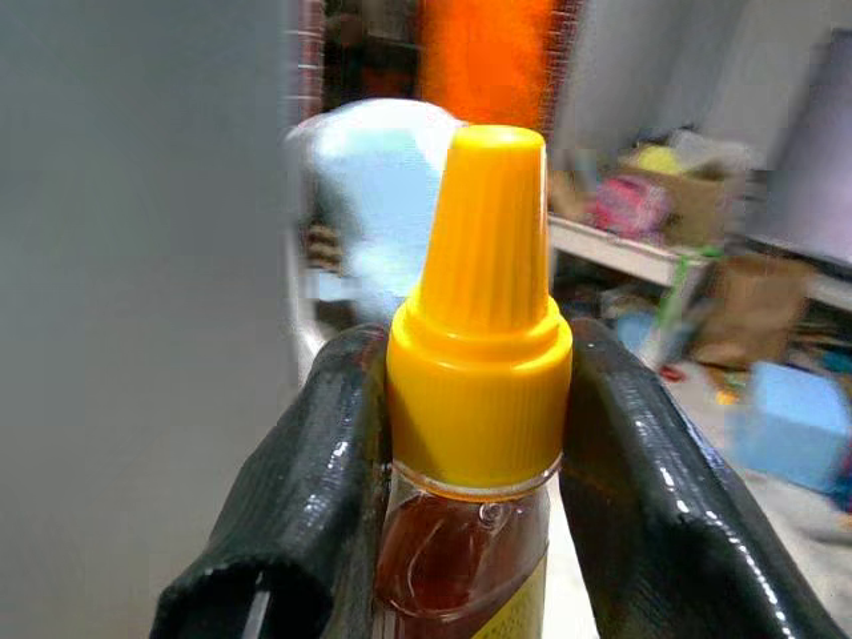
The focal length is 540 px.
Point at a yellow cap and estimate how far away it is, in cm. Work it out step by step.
Position in the image: (481, 336)
Endpoints: (473, 491), (490, 126)
Size in pixels = sqrt((490 - 473)^2 + (491 - 126)^2) = 365 px
Actual size ≈ 5.1 cm
Distance from the camera = focal length * actual size / size in pixels = 540 * 5.1 / 365 = 7.5 cm
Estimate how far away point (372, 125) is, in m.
0.884
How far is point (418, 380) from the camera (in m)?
0.076
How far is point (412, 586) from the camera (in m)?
0.090
